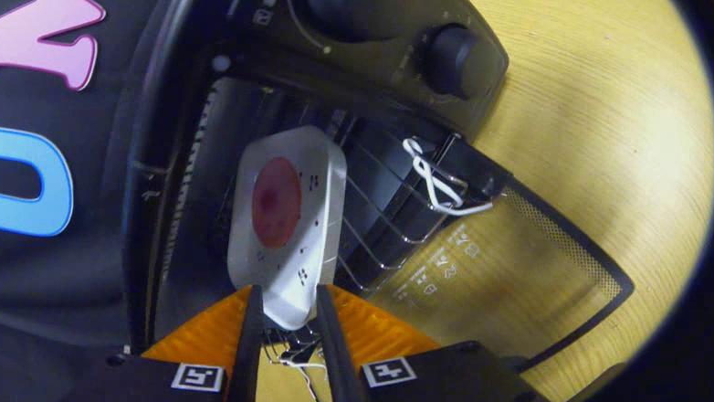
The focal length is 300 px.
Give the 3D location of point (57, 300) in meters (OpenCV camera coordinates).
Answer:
(-0.787, 0.374, 0.469)

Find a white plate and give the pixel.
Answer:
(287, 222)

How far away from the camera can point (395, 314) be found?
0.230 metres

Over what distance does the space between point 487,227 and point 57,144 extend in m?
0.694

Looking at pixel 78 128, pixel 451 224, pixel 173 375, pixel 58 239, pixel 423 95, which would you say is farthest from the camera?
pixel 58 239

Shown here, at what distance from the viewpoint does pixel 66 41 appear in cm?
26.0

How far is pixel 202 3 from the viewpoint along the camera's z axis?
0.177ft

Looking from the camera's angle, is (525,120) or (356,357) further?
(525,120)

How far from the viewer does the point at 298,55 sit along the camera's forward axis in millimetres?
80

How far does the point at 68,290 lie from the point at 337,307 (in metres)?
0.866

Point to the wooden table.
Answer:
(591, 53)

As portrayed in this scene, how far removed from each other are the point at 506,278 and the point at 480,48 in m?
0.150

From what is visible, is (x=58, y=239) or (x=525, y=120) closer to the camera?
(x=525, y=120)

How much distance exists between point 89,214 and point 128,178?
637mm

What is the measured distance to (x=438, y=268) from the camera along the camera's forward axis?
0.687 feet

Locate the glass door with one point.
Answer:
[499, 254]

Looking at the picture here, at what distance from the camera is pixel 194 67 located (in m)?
0.066

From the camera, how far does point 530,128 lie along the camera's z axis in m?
0.167

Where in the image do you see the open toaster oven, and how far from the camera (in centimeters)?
(280, 53), 7.6 centimeters

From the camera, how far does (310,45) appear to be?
0.079 meters

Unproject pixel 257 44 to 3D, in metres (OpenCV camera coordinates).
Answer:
(-0.026, -0.051, 0.071)
